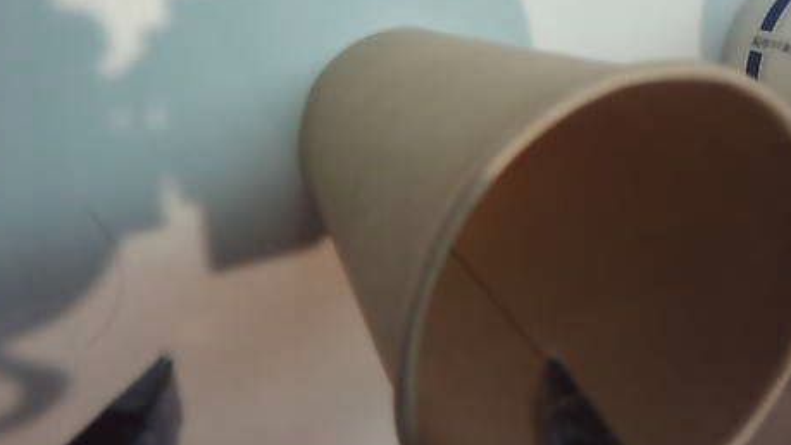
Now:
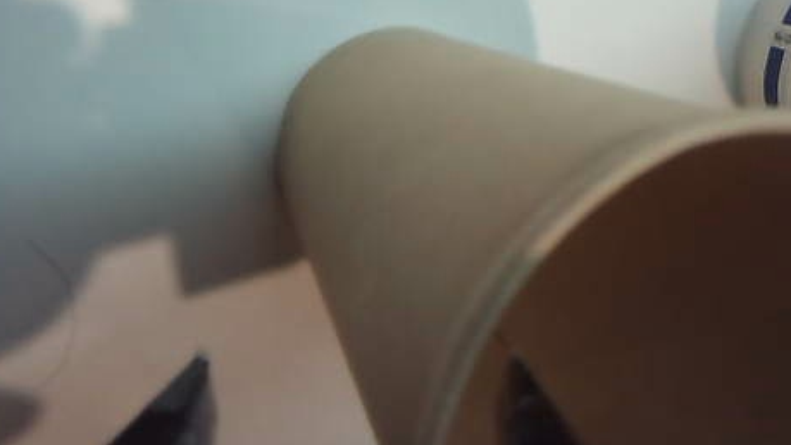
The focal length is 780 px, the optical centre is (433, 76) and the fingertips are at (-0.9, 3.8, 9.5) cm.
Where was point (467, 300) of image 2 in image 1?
[433, 220]
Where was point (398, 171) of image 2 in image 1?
[395, 131]
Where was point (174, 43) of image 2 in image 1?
[205, 44]
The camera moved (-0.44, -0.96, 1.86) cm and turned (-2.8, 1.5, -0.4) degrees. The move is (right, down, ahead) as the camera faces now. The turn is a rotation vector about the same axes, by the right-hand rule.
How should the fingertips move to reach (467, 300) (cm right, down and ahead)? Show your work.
In image 1: (433, 220)
Lens distortion: small
Without the rotation = (433, 220) rotated by (2.8, -1.5, 0.4) degrees = (412, 181)
Disparity in y = 181 - 300 = -119 px
Pixels from centre = 181 - 76 = 105 px
Depth = (focal length * move down - pixels from centre * move ahead) / disparity = (780 * (-0.96) - 105 * 1.86) / (-119) = (-748.8 - 195.3) / (-119) = -944.1 / (-119) = 7.9 cm
Right of the camera = (x - centre x) * depth / focal length = (467 - 433) * 7.9 / 780 = 0.3 cm
Down from the camera = (y - centre y) * depth / focal length = (300 - 76) * 7.9 / 780 = 2.3 cm
Offset = (right, down, depth) - fingertips = (0.3, 2.3, 7.9) - (-0.9, 3.8, 9.5) = (1.2, -1.5, -1.6) cm
Between the fingers? no
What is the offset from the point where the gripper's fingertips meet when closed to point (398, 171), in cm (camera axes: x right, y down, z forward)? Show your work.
In image 1: (395, 131)
Lens distortion: small
Without the rotation = (395, 131) rotated by (2.8, -1.5, 0.4) degrees = (374, 93)
Disparity in y = 93 - 171 = -78 px
Pixels from centre = 93 - 76 = 17 px
Depth = (focal length * move down - pixels from centre * move ahead) / disparity = (780 * (-0.96) - 17 * 1.86) / (-78) = (-748.8 - 31.62) / (-78) = -780.42 / (-78) = 10.0 cm
Right of the camera = (x - centre x) * depth / focal length = (398 - 433) * 10.0 / 780 = -0.4 cm
Down from the camera = (y - centre y) * depth / focal length = (171 - 76) * 10.0 / 780 = 1.2 cm
Offset = (right, down, depth) - fingertips = (-0.4, 1.2, 10.0) - (-0.9, 3.8, 9.5) = (0.5, -2.6, 0.5) cm
Between the fingers? no
